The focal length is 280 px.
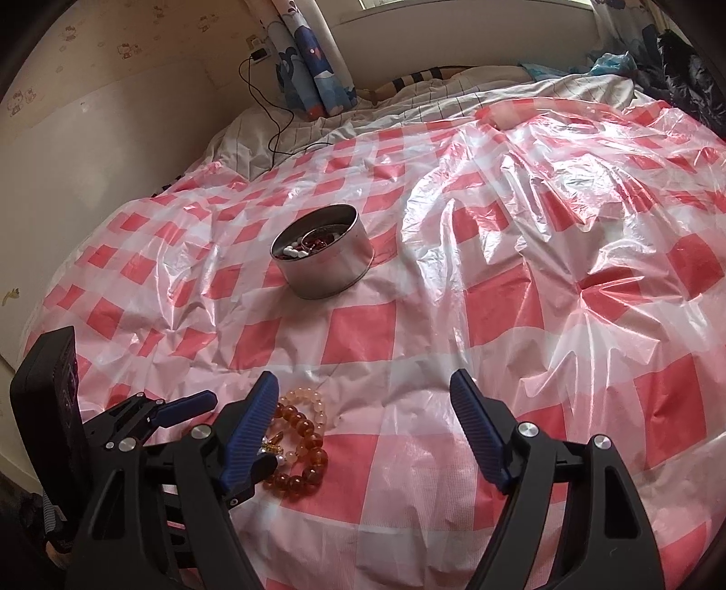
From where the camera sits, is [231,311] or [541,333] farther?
[231,311]

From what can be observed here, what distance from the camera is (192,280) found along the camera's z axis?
1.313ft

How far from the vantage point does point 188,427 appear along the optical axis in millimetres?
193

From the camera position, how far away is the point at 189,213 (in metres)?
0.500

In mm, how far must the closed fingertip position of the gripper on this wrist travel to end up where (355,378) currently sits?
61

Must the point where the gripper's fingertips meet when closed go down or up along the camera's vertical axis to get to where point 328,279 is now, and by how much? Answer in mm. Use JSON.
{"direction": "up", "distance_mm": 60}

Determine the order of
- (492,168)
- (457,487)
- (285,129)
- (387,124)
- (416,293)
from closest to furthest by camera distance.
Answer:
1. (457,487)
2. (416,293)
3. (492,168)
4. (387,124)
5. (285,129)

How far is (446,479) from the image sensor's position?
0.113 m

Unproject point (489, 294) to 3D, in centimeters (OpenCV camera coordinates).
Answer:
(8.8, -0.7, 18.4)

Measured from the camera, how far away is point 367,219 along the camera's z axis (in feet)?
1.106

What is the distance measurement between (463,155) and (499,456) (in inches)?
16.81

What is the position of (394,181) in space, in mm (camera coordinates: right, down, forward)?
(46, -187, 394)

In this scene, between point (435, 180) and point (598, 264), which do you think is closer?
point (598, 264)

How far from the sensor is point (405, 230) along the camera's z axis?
272 mm

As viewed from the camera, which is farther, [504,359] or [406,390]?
[406,390]

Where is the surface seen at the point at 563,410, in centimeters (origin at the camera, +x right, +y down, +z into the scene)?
(10.2, 5.4, 10.8)

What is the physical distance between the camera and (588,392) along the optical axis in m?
0.108

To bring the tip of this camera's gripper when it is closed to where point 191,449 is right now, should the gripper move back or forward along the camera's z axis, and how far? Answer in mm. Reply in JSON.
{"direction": "back", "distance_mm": 68}

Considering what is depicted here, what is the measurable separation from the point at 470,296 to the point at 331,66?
99.3cm

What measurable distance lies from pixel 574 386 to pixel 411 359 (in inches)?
4.15

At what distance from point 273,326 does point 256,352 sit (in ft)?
0.100

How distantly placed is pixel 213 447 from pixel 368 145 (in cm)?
63.4

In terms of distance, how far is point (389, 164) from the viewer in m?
0.443

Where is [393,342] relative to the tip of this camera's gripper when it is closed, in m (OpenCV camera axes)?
(0.019, -0.010, 0.067)

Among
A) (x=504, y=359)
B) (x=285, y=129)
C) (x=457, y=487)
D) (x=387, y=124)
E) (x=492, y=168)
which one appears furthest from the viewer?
(x=285, y=129)

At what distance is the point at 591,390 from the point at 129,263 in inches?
23.76

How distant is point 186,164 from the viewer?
790 mm
